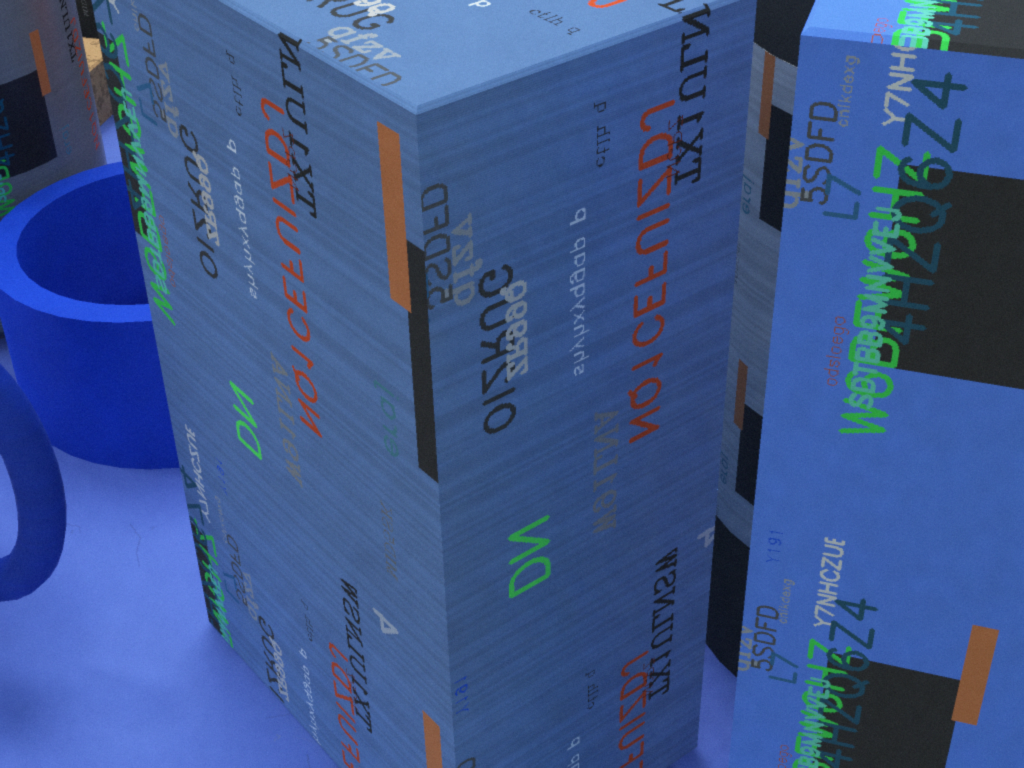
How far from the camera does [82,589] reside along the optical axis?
14.76 inches

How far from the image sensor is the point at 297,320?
25.4 centimetres

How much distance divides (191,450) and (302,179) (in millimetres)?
110

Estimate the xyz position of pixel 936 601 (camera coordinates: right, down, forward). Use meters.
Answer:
(0.060, 0.031, 0.216)

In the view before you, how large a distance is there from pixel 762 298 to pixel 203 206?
0.106m

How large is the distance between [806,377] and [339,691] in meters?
0.145

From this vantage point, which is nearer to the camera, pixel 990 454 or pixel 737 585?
pixel 990 454

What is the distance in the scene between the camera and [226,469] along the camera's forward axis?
0.312 m

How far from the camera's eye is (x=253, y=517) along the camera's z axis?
310 mm

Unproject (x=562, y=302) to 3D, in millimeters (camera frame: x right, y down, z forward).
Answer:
(8, -13, 234)

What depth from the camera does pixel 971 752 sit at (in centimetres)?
23.1

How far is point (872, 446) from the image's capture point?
8.04 inches

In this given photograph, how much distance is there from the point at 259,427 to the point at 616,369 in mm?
76

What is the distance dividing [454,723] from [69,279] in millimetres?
239

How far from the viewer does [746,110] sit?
0.791ft

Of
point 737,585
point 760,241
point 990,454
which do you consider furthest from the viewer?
point 737,585

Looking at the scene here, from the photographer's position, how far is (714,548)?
1.109ft

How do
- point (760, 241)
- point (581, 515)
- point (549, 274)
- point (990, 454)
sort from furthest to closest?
point (760, 241) → point (581, 515) → point (549, 274) → point (990, 454)

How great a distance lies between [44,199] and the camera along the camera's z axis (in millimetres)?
437

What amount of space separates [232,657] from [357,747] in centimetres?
5.5

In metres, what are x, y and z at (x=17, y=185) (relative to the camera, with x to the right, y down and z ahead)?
(-0.143, -0.057, 0.437)

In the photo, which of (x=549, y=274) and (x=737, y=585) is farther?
(x=737, y=585)
